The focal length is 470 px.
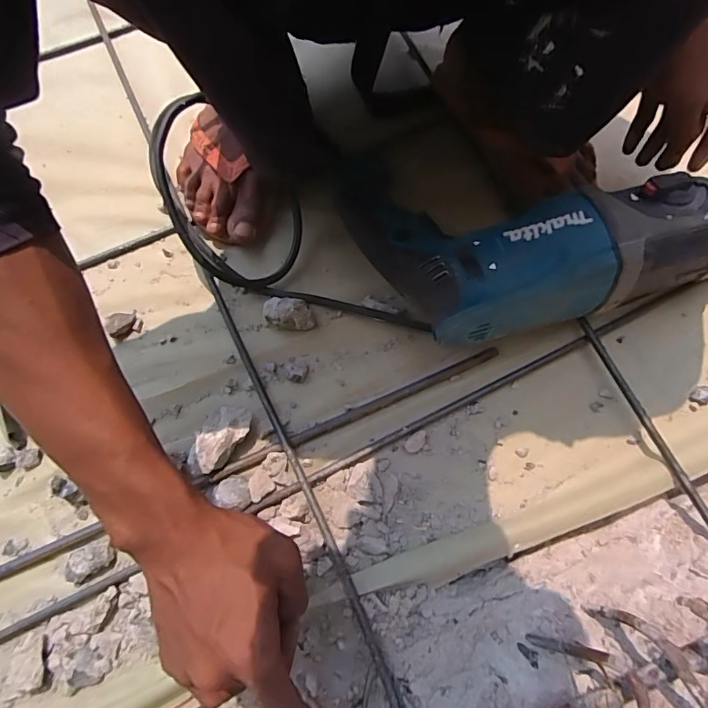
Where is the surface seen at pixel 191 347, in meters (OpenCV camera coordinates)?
(-0.144, -0.006, 0.413)

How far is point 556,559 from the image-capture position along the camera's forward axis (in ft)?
1.149

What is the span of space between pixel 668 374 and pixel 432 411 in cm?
20.5

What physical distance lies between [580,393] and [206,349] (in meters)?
0.325

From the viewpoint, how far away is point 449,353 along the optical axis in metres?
0.406

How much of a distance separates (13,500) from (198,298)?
215 mm

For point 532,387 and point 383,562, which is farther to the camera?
point 532,387

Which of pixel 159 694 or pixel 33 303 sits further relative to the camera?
pixel 159 694

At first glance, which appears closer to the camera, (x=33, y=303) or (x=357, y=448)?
(x=33, y=303)

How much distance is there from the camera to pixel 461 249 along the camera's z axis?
340 millimetres

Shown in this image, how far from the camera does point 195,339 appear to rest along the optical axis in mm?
416

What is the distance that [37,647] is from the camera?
1.048 feet

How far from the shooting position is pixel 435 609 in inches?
13.18

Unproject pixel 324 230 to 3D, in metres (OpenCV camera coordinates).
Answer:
(-0.028, -0.117, 0.443)

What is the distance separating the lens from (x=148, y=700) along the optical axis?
0.312 m

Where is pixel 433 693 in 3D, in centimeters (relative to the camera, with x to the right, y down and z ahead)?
(5.0, 21.3, 29.3)

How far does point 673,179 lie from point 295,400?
0.342 metres

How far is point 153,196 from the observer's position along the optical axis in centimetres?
46.7

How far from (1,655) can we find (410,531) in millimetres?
300

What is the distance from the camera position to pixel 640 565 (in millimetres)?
331

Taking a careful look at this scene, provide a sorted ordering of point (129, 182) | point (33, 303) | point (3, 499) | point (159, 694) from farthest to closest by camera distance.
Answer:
point (129, 182)
point (3, 499)
point (159, 694)
point (33, 303)

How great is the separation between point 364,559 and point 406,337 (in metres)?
0.184

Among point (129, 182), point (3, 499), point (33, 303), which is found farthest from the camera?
point (129, 182)
